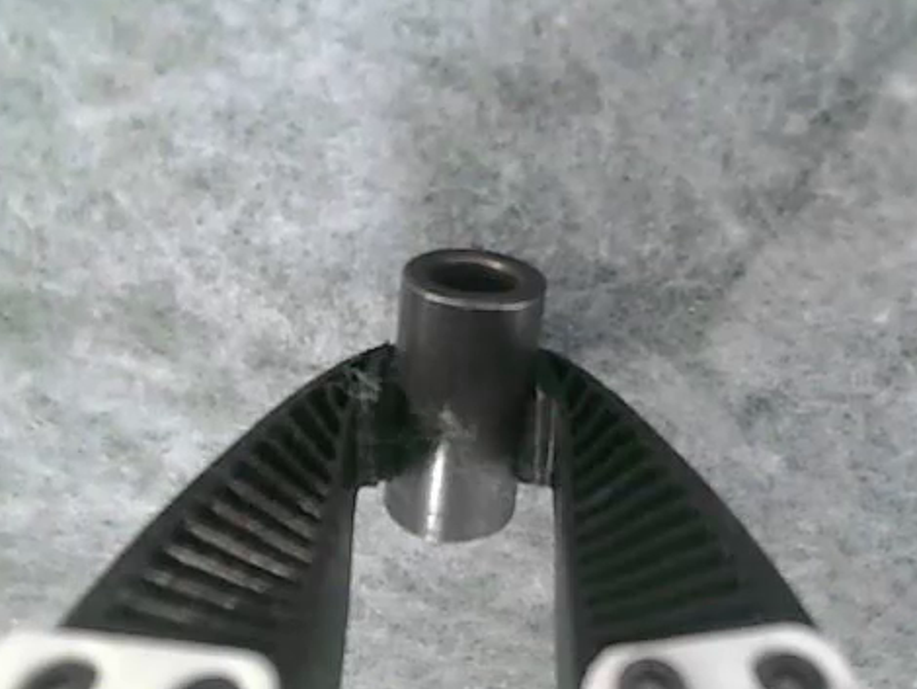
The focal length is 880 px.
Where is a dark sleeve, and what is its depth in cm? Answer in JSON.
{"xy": [465, 362], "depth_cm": 10.8}
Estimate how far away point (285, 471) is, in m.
0.101
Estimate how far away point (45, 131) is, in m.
0.119
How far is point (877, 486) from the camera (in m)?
0.141
